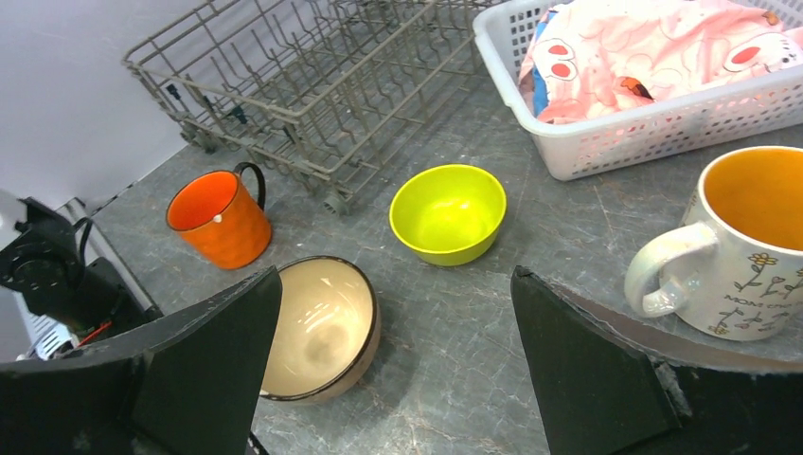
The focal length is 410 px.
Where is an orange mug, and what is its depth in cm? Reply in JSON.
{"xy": [216, 217], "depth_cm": 42.2}
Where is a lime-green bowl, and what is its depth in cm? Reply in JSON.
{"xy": [450, 201], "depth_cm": 44.5}
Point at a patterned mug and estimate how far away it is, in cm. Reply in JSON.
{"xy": [726, 261], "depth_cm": 25.0}
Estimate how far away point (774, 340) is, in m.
0.30
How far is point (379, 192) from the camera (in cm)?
50.7
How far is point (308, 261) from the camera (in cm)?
37.9
